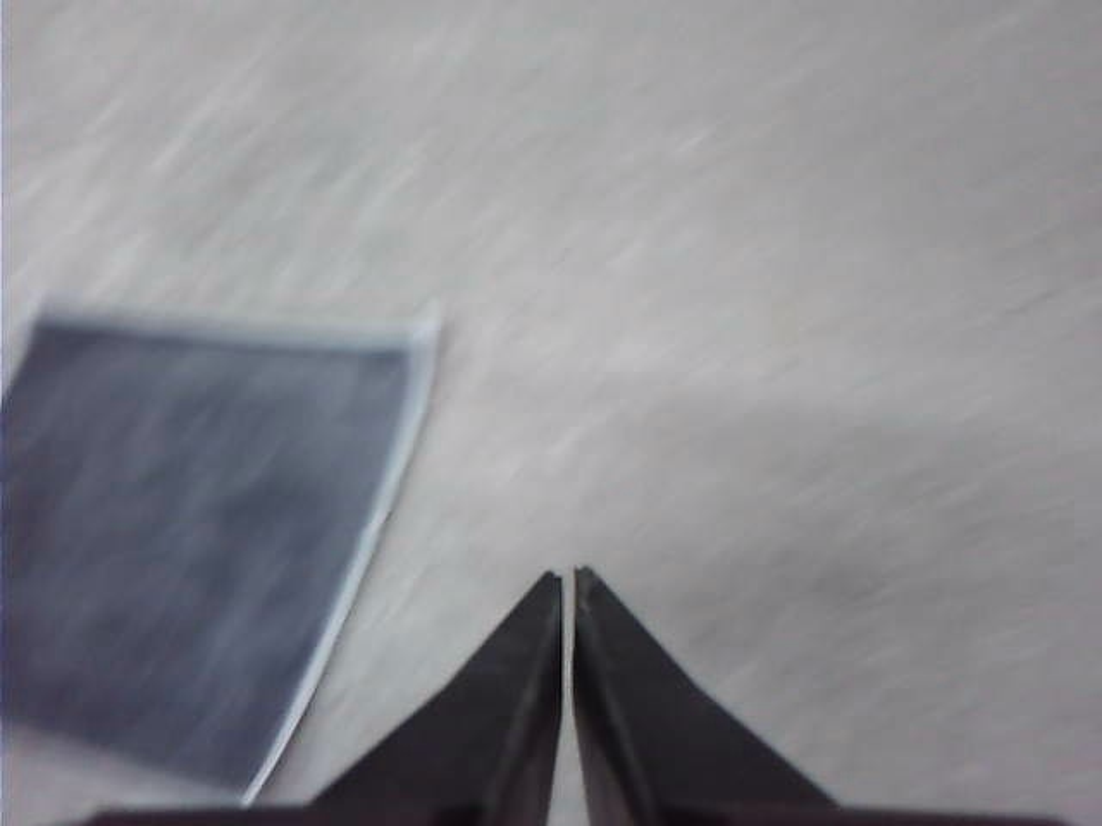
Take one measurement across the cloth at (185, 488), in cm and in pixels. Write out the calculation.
Actual size ≈ 21.4 cm
Endpoints: (94, 748), (242, 329)
Apparent size = √((242 − 94)² + (748 − 329)²) = 444 px
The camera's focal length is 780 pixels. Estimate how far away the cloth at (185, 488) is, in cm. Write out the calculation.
Distance = focal length × actual size / apparent size = 780 × 21.4 / 444 = 37.6 cm
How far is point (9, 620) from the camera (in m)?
0.365
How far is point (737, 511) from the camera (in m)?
0.331
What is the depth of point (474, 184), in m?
0.459
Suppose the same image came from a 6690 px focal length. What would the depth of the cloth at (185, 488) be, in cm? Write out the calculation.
Distance = focal length × actual size / apparent size = 6690 × 21.4 / 444 = 322.4 cm
